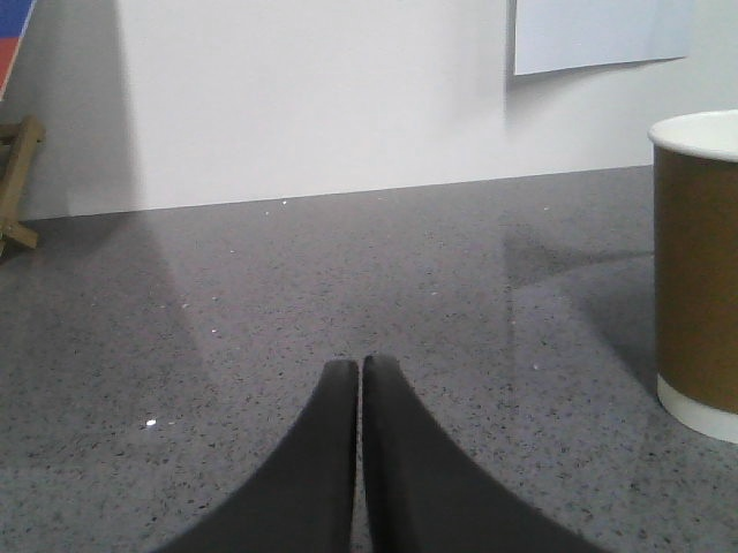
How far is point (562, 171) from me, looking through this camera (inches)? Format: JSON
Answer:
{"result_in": 25.9}
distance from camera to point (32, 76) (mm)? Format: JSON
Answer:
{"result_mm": 624}
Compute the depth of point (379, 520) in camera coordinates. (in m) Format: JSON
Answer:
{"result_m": 0.091}
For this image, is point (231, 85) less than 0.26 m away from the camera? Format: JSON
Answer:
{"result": false}
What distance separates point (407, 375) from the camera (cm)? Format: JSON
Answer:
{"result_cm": 31.7}
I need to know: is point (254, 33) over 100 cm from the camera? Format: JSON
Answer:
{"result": false}
